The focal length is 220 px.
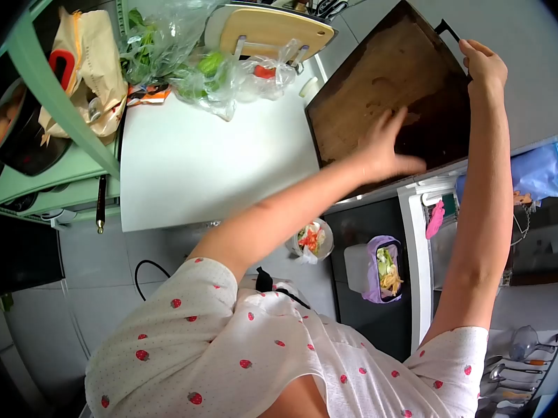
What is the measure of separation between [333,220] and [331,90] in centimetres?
94.2

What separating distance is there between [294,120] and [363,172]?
1.275ft

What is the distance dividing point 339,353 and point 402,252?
0.739 m

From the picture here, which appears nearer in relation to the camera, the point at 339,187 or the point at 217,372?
the point at 217,372

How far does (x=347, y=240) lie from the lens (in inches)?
48.12

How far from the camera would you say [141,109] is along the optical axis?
422 mm

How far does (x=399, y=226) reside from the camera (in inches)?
30.45

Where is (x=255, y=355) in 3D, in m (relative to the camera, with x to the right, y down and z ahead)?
(-0.021, 0.125, 0.151)

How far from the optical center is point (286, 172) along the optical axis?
1.836ft

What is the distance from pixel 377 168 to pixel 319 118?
339 millimetres

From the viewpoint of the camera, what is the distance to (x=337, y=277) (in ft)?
4.274

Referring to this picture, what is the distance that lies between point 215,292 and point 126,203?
1.195ft

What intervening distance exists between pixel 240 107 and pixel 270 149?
14.8 cm

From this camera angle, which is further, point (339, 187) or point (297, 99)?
point (297, 99)

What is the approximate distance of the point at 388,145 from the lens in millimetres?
262

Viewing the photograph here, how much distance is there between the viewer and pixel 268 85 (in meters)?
0.473

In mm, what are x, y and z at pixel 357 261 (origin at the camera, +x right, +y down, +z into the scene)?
(333, 224, 857)

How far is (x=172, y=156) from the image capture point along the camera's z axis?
446 millimetres

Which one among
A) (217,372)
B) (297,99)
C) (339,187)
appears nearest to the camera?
(217,372)

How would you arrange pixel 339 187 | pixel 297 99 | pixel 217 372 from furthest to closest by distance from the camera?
pixel 297 99, pixel 339 187, pixel 217 372

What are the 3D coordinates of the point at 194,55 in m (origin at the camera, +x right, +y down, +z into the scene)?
(-0.210, -0.372, 0.394)

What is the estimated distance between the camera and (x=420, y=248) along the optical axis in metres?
0.698
